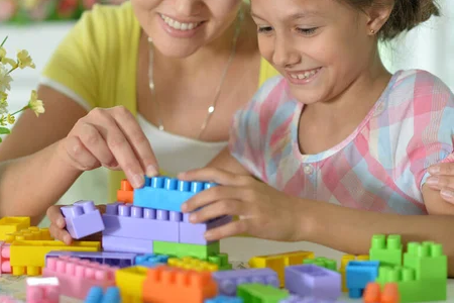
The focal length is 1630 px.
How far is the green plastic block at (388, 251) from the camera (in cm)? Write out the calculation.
Endpoints: (369, 250), (402, 250)
Physical size ~ 2.6 cm
Size in pixels = 402 - 369 = 33 px
Distance from the camera = focal length * physical size / size in pixels = 1630 * 2.6 / 33 = 128.4 cm
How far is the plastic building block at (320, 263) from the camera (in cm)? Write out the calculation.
Endpoints: (303, 259), (337, 267)
Physical size ~ 2.6 cm
Size in pixels = sqrt((337 - 303)**2 + (267 - 259)**2) = 35 px
Distance from the camera = focal length * physical size / size in pixels = 1630 * 2.6 / 35 = 121.1 cm
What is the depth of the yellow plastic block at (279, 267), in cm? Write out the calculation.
Endpoints: (248, 264), (314, 256)
Physical size ~ 5.2 cm
Size in pixels = sqrt((314 - 248)**2 + (264 - 256)**2) = 66 px
Distance from the camera = focal length * physical size / size in pixels = 1630 * 5.2 / 66 = 128.4 cm
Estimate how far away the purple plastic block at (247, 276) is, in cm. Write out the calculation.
Endpoints: (216, 284), (278, 279)
Physical size ~ 4.6 cm
Size in pixels = sqrt((278 - 216)**2 + (284 - 279)**2) = 62 px
Distance from the camera = focal length * physical size / size in pixels = 1630 * 4.6 / 62 = 120.9 cm
